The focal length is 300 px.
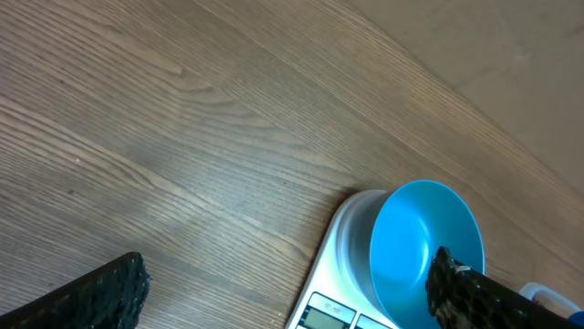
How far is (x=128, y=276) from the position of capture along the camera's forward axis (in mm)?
86

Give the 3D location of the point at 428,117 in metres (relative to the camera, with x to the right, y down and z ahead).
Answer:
(0.233, -0.082, 0.508)

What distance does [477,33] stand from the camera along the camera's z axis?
0.439m

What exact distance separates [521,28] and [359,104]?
242 mm

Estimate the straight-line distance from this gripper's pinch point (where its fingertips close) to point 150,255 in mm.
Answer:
264

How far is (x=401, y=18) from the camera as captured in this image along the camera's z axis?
1.527 feet

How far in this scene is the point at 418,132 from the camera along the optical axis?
0.492m

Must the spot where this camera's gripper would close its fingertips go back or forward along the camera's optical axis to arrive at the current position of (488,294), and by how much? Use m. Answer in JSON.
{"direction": "back", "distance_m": 0.024}

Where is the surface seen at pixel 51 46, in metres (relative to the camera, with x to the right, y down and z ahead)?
(-0.248, -0.122, 0.302)

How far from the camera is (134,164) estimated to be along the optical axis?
31.4cm

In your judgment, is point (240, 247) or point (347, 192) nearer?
point (240, 247)

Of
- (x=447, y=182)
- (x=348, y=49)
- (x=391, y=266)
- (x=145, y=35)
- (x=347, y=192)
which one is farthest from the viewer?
(x=447, y=182)

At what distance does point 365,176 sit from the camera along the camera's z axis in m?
0.433

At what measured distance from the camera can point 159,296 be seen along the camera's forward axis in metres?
0.303

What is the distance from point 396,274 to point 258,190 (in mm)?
208

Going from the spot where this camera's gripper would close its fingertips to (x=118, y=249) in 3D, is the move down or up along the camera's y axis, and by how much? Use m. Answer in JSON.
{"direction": "down", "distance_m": 0.050}

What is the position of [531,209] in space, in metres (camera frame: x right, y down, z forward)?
(0.474, 0.088, 0.583)

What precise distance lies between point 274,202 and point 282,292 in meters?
0.108

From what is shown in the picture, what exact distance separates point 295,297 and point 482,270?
0.225 metres

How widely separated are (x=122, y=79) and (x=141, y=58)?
0.110 ft

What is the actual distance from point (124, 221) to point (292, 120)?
23.0cm

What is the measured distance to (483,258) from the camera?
1.152 ft

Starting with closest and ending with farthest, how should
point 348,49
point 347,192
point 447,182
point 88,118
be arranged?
point 88,118, point 347,192, point 348,49, point 447,182

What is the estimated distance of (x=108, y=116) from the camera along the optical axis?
0.311 meters

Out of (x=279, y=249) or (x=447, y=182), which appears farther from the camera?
(x=447, y=182)

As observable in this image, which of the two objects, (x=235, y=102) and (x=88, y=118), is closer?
(x=88, y=118)

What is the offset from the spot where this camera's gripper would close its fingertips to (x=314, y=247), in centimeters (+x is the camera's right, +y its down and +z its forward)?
(2.8, 7.2, 28.6)
